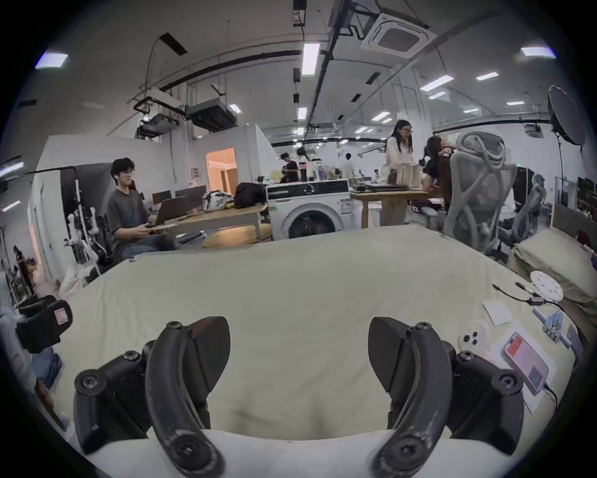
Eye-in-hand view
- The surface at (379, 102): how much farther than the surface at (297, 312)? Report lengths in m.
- approximately 4.74 meters
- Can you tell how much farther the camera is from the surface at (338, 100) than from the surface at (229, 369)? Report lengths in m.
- approximately 5.79 meters
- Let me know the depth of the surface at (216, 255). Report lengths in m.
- approximately 0.82 meters
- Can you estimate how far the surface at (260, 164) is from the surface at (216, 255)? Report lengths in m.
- approximately 5.49 meters
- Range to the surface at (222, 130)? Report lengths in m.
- approximately 4.98 meters
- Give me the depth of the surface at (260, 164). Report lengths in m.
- approximately 5.58 meters
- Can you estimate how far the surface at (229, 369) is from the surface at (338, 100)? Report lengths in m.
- approximately 8.74 meters
